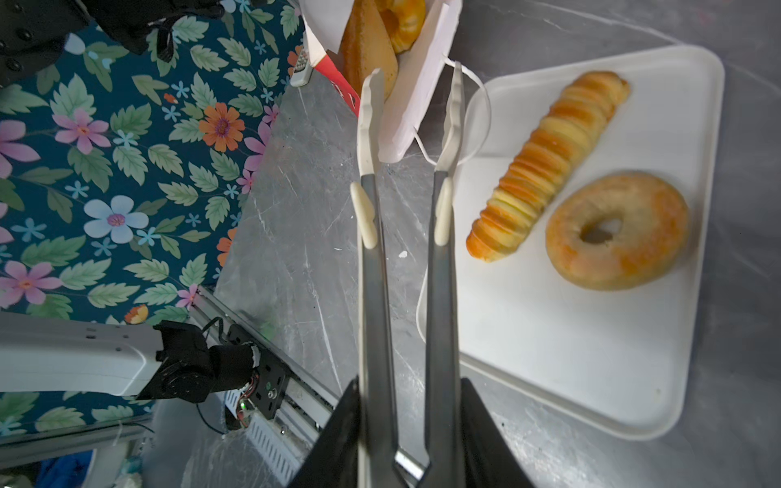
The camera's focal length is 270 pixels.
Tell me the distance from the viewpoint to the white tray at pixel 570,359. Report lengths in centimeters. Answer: 23.4 cm
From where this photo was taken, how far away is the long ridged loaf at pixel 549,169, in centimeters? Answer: 25.5 cm
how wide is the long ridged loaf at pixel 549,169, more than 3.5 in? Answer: no
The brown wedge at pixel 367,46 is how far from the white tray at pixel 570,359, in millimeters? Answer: 415 mm
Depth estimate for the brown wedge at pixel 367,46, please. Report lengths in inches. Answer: 14.6 in
